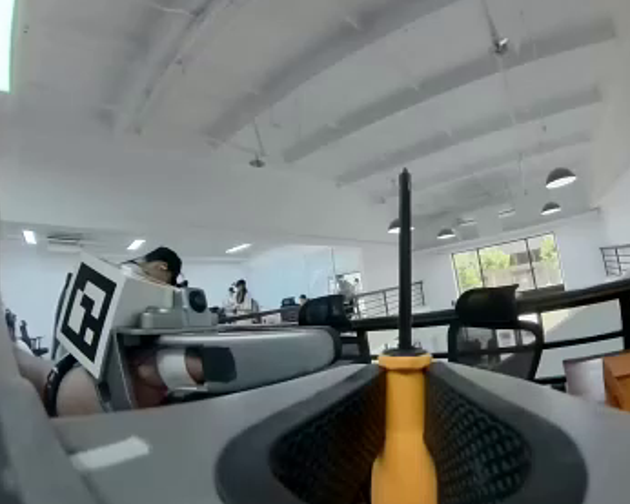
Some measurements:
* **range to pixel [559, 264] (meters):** 5.08
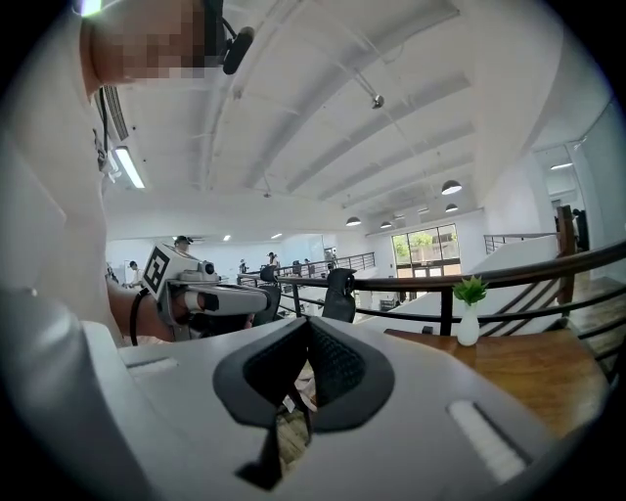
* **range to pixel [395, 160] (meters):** 3.65
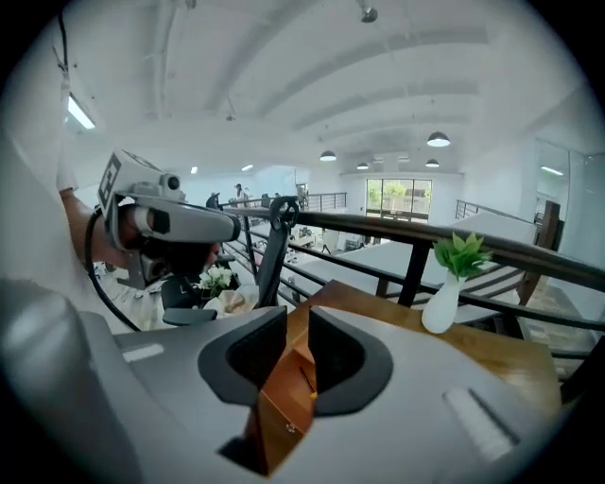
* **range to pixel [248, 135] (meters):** 4.09
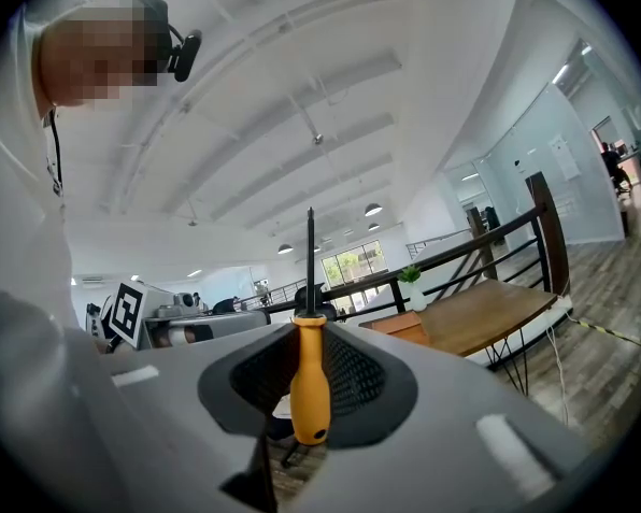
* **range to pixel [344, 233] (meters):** 7.56
